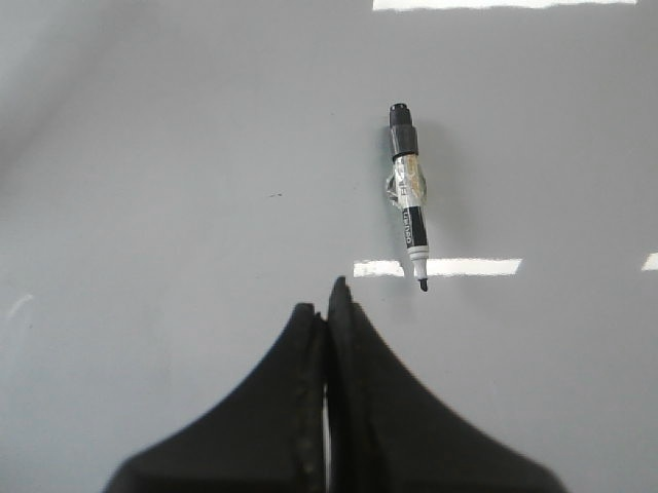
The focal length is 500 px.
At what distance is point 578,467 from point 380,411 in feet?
1.13

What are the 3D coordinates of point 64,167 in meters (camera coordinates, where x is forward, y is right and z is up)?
(0.380, -0.199, 0.042)

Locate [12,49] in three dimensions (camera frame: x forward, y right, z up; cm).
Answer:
(39.9, -24.9, 13.7)

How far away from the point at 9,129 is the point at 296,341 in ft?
1.25

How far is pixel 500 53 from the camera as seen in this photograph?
0.41m

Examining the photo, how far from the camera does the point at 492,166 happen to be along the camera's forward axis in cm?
38.7

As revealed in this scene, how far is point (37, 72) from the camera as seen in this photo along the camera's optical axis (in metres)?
0.40

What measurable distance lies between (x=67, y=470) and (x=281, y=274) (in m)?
0.19

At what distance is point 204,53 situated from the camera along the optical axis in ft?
1.32

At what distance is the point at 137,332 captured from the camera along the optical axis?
1.175ft

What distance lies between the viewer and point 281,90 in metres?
0.40

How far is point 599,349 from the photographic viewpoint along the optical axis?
1.180ft

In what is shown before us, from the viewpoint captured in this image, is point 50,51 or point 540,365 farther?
point 50,51

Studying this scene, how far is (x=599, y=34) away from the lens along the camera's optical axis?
411 mm

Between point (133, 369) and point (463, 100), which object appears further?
point (463, 100)

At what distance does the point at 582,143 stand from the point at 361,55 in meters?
0.18

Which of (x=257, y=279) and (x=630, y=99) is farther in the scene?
(x=630, y=99)

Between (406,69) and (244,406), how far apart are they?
1.208 ft

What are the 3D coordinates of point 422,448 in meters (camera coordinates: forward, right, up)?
(0.064, 0.012, -0.028)

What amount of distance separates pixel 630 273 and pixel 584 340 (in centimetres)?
6.1

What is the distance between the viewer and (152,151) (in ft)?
1.26
